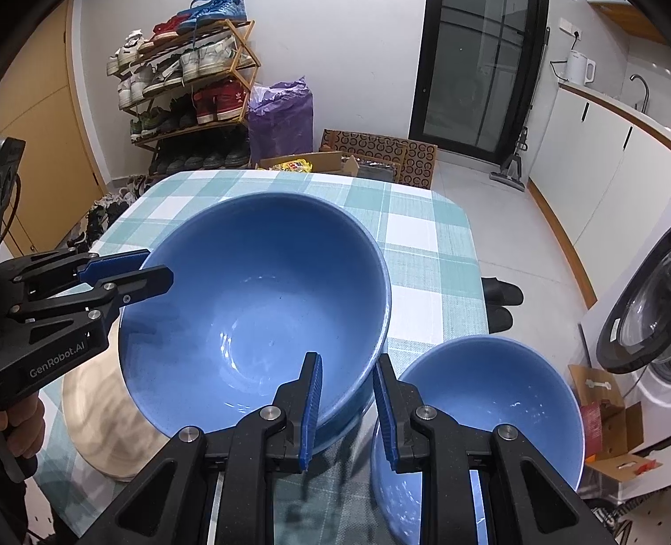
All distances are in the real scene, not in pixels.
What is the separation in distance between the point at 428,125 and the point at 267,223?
69.80 inches

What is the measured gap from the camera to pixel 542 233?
3.866 ft

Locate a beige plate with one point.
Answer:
(108, 427)

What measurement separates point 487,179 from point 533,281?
0.92 m

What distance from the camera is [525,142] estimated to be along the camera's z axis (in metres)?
1.30

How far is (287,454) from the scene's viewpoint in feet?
0.20

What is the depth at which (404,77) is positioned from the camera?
0.85 m

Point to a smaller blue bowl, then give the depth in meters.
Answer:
(488,414), 0.184 meters

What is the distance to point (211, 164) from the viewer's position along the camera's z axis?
3.354 ft

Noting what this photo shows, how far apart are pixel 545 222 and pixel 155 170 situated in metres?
2.19

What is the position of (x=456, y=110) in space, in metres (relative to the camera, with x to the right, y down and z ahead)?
(0.763, -1.070, 1.403)

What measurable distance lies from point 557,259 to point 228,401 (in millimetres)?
1494

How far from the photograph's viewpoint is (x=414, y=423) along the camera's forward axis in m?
0.07

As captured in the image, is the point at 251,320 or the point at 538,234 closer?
the point at 251,320

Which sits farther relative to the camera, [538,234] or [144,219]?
[538,234]

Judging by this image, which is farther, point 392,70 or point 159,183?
point 392,70

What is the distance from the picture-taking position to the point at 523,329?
2.541 ft

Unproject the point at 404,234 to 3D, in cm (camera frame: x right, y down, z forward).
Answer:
(10.1, -5.7, 39.0)

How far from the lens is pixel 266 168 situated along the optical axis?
908 millimetres
